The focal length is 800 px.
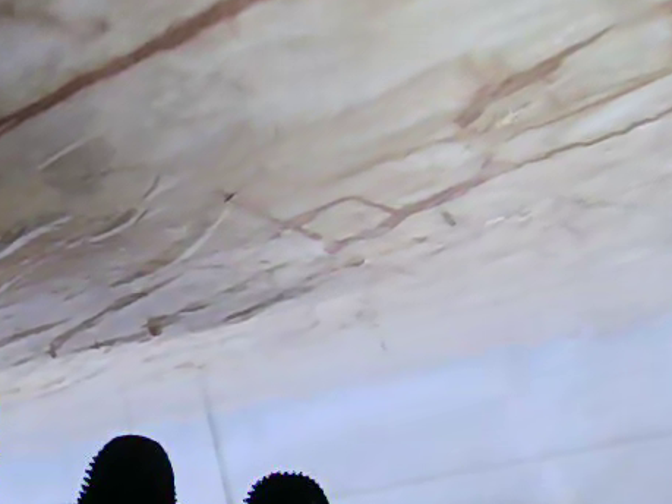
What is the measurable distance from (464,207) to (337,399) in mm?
311

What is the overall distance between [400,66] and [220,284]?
0.078 metres

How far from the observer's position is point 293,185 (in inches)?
4.62

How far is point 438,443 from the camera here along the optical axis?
0.437 metres

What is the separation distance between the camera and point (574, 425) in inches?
16.94

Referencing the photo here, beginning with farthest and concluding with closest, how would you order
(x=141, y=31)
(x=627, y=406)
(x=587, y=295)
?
(x=627, y=406) → (x=587, y=295) → (x=141, y=31)

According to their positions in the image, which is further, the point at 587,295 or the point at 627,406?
the point at 627,406

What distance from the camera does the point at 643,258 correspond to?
26.1cm

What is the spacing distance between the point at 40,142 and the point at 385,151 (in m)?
0.049

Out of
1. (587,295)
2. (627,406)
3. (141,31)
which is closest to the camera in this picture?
(141,31)

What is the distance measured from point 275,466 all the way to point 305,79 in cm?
38.4

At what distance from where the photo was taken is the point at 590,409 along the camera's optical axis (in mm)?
431

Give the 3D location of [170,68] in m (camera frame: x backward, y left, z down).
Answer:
(-0.076, 0.015, -0.017)

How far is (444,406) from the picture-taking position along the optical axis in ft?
1.447

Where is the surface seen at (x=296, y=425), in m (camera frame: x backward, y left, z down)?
(-0.451, 0.021, 0.096)

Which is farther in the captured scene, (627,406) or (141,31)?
(627,406)

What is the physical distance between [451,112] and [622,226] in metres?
0.107

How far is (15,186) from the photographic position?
3.51 inches

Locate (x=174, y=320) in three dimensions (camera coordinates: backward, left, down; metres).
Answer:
(-0.180, 0.036, 0.015)

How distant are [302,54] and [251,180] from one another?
0.030m

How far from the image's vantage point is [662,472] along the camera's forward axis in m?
0.418

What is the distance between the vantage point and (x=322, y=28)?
79 mm
